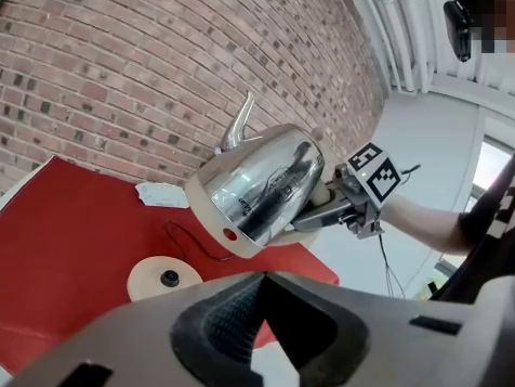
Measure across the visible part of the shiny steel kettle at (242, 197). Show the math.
Physical size ≈ 18.1 cm
Opposite edges: (214, 238), (292, 125)
Size in the image = √((292 - 214)² + (238 - 125)²) = 137 px
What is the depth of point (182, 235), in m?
0.470
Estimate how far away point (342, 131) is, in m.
1.242
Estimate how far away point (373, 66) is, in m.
1.162
